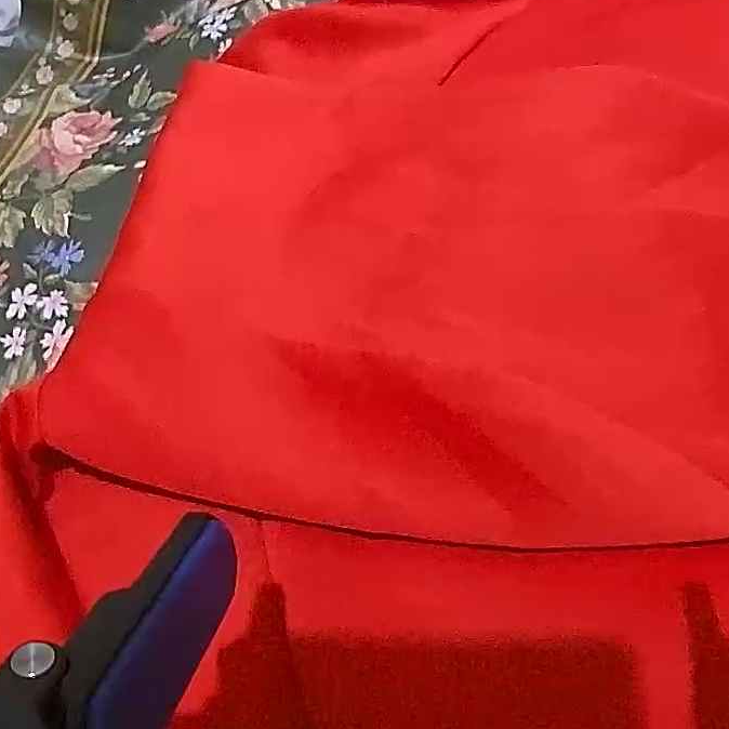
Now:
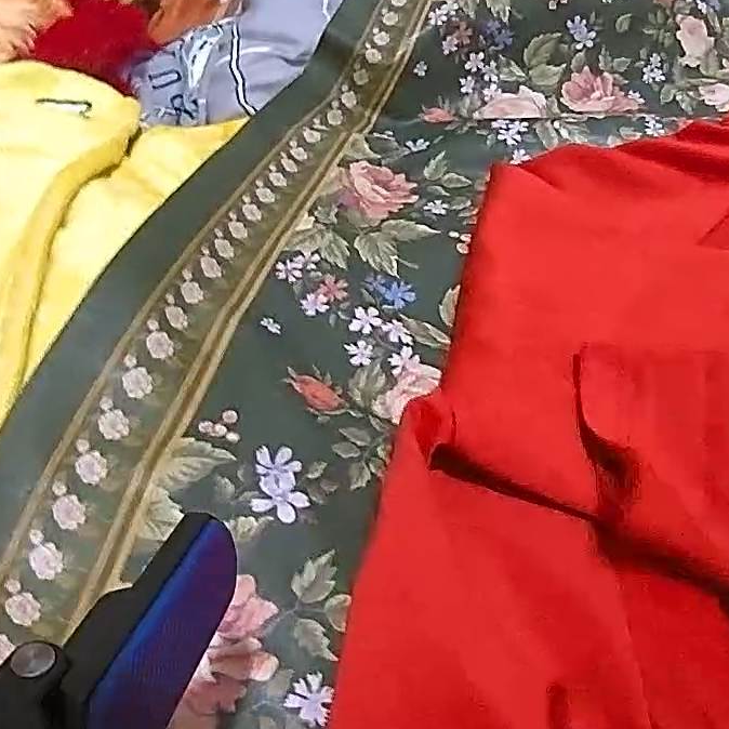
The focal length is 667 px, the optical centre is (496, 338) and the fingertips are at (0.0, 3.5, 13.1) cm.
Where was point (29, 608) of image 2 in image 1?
out of view
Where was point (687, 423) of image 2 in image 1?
[357, 339]
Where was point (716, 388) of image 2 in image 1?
[409, 280]
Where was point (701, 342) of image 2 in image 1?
[407, 216]
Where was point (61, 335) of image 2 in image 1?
out of view
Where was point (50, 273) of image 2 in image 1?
out of view
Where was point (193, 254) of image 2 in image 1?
out of view
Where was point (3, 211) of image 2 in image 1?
out of view
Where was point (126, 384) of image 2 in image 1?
out of view
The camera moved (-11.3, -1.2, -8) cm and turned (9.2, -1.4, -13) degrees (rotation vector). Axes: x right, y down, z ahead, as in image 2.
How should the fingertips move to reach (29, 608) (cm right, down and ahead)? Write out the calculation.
Same point in image 1: out of view, so can't triangulate
Depth ≈ 14.4 cm
Right of the camera ≈ -13.3 cm
Down from the camera ≈ 7.7 cm
Offset = (right, down, depth) - fingertips = (-13.3, 7.7, 14.4) - (0.0, 3.5, 13.1) = (-13.3, 4.2, 1.3) cm
If I closed now, would that point be between the fingertips? no
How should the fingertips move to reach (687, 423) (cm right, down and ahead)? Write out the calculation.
Same point in image 1: (357, 339)
Lens distortion: small
With the camera's turn undone = (357, 339) rotated by (-9.2, 1.4, 13) degrees = (364, 416)
Disparity in x = 364 - 687 = -323 px
Pixels from centre = 364 - 496 = -132 px
Depth = (focal length * move right - pixels from centre * move ahead) / disparity = (667 * (-11.3) - (-132) * (-8)) / (-323) = (-7537.1 - 1056) / (-323) = -8593.1 / (-323) = 26.6 cm
Right of the camera ≈ 7.9 cm
Down from the camera ≈ 3.5 cm
Offset = (right, down, depth) - fingertips = (7.9, 3.5, 26.6) - (0.0, 3.5, 13.1) = (7.9, 0.0, 13.5) cm
If I closed now, would that point be between the fingertips? no
